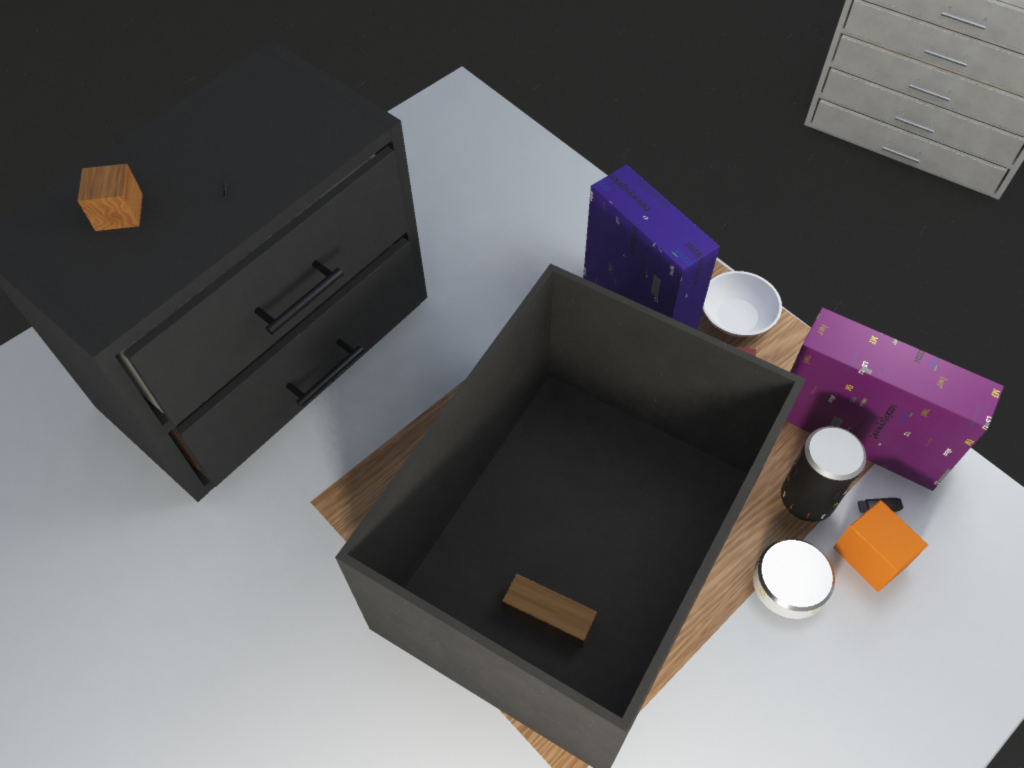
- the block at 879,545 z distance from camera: 1011mm
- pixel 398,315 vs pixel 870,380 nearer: pixel 870,380
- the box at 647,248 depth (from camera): 1075mm
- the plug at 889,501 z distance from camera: 1100mm
